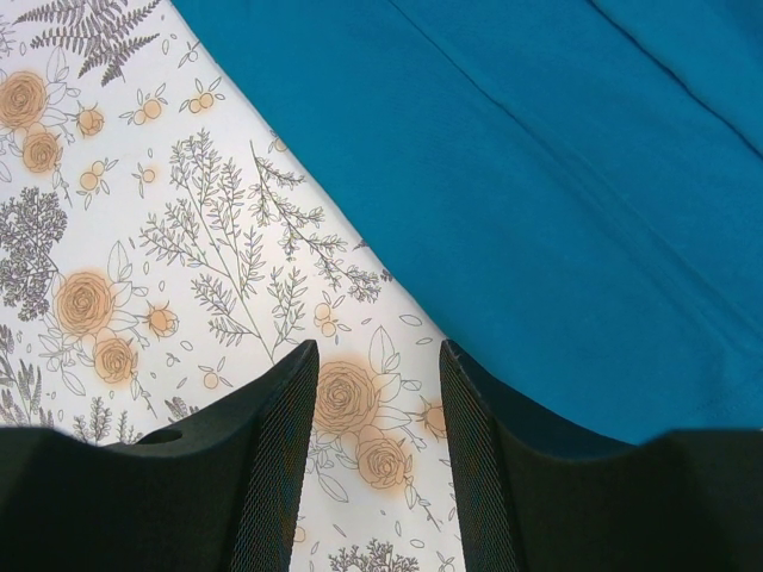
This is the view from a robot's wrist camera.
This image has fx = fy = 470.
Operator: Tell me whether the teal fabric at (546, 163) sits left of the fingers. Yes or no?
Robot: no
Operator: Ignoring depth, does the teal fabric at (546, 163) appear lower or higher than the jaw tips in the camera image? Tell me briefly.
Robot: The teal fabric at (546, 163) is higher in the camera image.
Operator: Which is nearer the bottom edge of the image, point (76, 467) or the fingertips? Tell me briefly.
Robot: Point (76, 467) is closer to the bottom edge than the fingertips.
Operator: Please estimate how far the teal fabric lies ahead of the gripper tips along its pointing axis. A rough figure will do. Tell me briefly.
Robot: 13 centimetres.
